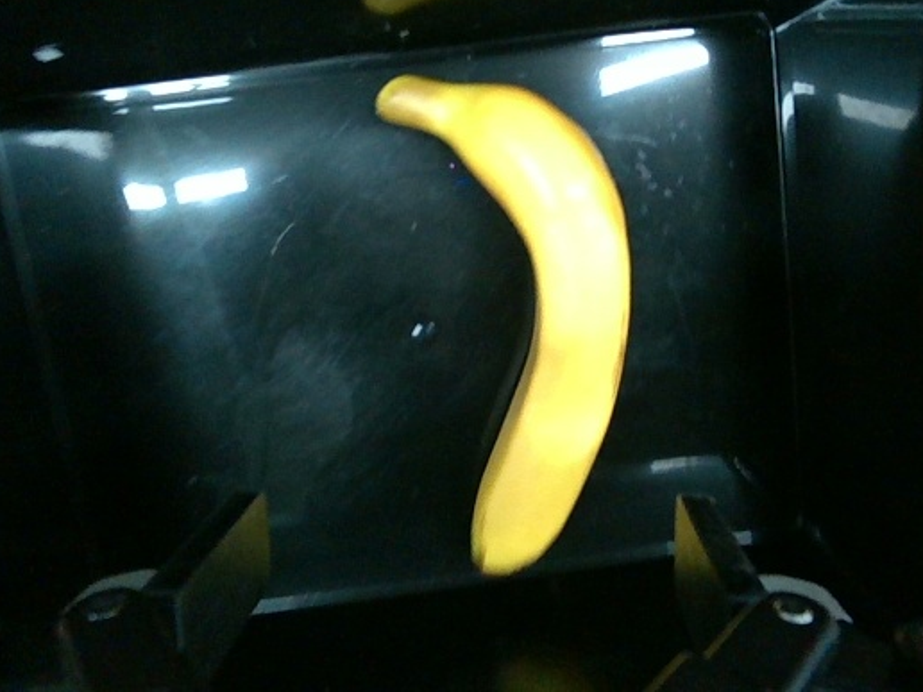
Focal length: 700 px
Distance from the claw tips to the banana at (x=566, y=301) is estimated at 9cm.
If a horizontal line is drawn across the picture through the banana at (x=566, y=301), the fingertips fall below it.
